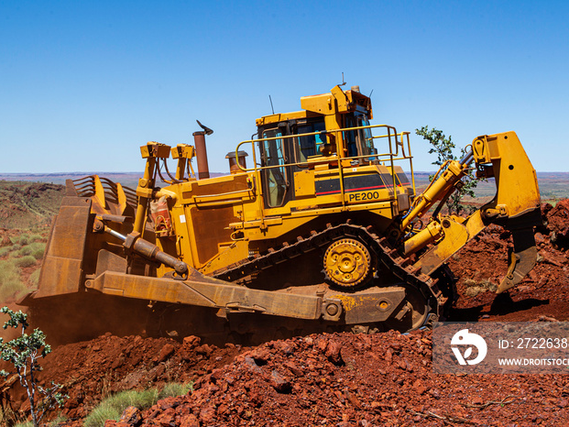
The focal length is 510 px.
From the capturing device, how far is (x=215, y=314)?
896cm

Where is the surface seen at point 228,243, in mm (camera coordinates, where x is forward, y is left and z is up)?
(9264, 1018, -543)

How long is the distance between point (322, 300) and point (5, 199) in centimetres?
4701

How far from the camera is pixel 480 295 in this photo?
35.4ft

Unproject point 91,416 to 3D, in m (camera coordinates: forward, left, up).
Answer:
(6.90, 2.62, -2.75)

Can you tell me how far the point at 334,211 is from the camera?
8.17 m

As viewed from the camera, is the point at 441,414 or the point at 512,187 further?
the point at 512,187

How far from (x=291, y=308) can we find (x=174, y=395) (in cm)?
217

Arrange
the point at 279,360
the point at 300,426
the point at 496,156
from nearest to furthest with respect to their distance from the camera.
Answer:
the point at 300,426 < the point at 279,360 < the point at 496,156

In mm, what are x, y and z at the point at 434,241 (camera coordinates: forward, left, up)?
(8898, -2637, -490)

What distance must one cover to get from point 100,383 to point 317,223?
445cm

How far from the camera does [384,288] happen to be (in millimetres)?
8216

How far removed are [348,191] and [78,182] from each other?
550 cm

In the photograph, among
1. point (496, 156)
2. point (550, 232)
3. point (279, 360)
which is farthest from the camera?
point (550, 232)

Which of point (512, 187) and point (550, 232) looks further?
point (550, 232)

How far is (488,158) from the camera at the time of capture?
8136 millimetres

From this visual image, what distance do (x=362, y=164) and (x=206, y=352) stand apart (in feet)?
13.8

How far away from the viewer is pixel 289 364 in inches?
251

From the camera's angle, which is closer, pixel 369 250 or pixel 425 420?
pixel 425 420

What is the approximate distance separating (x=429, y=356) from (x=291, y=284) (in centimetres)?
258

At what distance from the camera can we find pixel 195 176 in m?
10.6

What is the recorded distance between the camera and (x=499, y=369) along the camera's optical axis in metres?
6.64

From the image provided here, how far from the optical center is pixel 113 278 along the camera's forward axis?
867 centimetres
